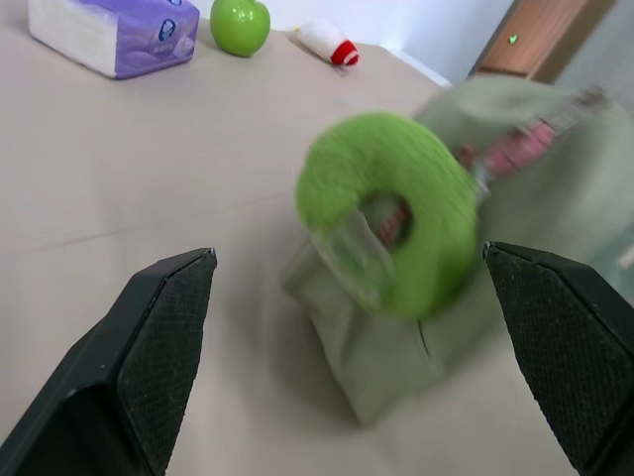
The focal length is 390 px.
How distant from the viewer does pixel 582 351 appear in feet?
0.216

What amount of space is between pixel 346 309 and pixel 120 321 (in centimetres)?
12.7

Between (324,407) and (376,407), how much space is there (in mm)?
31

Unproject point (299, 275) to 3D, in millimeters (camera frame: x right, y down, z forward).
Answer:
(-9, 18, 197)

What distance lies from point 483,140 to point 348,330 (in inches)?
3.95

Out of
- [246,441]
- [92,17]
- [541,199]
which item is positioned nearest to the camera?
[541,199]

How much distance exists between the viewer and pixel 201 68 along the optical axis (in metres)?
0.441

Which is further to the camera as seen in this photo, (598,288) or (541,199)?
(541,199)

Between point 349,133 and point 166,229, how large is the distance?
156 mm

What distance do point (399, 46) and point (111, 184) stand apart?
87.9 cm

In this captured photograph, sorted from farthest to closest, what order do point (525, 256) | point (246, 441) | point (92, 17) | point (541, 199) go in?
point (92, 17), point (246, 441), point (541, 199), point (525, 256)

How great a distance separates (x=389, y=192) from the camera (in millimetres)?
136

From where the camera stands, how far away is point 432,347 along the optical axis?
147 millimetres

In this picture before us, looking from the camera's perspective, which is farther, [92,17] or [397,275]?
[92,17]

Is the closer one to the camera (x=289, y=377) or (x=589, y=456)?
(x=589, y=456)

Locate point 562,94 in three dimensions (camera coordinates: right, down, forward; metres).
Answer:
(0.086, -0.051, 0.137)

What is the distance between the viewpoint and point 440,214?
0.416ft

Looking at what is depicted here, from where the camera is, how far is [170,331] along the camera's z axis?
0.074m

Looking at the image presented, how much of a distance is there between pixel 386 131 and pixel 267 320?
5.23 inches

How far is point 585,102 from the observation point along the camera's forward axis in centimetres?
12.9

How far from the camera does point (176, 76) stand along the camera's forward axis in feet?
1.333

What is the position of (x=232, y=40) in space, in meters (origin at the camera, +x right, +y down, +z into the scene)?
(-0.109, -0.251, 0.488)

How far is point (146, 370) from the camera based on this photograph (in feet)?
0.209
